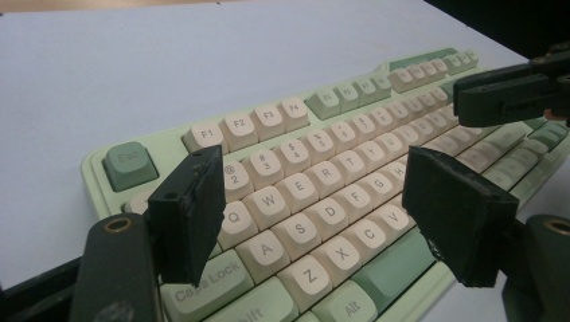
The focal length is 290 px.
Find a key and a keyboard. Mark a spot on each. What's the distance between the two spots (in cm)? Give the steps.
Key: pixel (264, 256), depth ≈ 11.9 cm
Keyboard: pixel (321, 258), depth ≈ 12.7 cm
Difference in the image plane ≈ 2.5 cm
Depth difference = 12.7 - 11.9 = 0.8 cm
Total distance = √(difference in the image plane² + depth difference²) = √(2.5² + 0.8²) = 2.6 cm
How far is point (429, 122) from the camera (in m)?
0.21
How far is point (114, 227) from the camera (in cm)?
6.5
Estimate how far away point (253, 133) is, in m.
0.16
